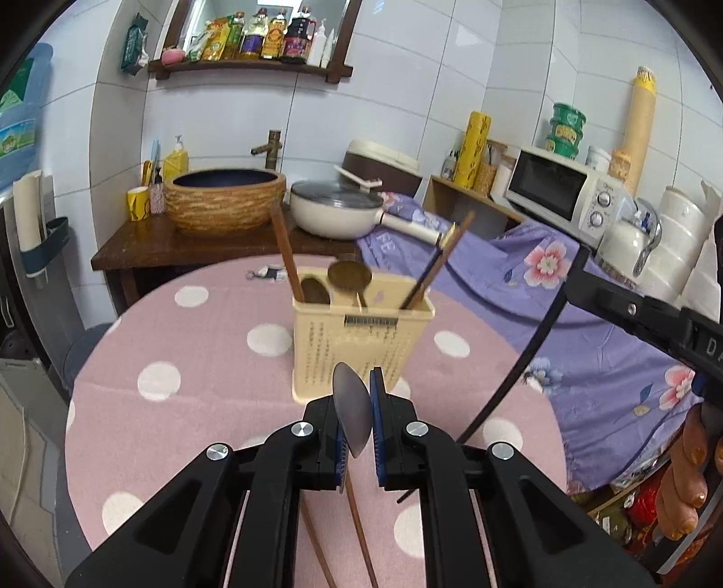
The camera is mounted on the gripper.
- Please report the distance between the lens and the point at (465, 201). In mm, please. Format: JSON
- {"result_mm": 1238}
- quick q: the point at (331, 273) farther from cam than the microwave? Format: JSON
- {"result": false}
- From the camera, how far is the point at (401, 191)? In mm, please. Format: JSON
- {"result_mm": 951}
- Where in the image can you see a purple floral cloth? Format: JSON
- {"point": [587, 326]}
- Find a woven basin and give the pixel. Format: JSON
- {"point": [226, 204]}
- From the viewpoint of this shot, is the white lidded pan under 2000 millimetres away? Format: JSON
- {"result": true}
